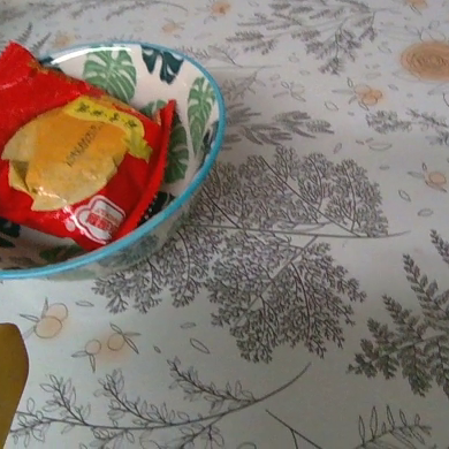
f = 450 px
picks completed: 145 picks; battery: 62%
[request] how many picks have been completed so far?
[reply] 145 picks
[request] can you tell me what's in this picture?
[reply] a red and yellow packet sits in a leaf-patterned bowl with a blue rim, on a pale tablecloth printed with plants and berries.
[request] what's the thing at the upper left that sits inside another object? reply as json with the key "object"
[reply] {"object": "red and yellow snack packet"}
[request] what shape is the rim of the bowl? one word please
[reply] round
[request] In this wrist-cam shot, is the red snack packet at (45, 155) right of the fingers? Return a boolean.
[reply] false
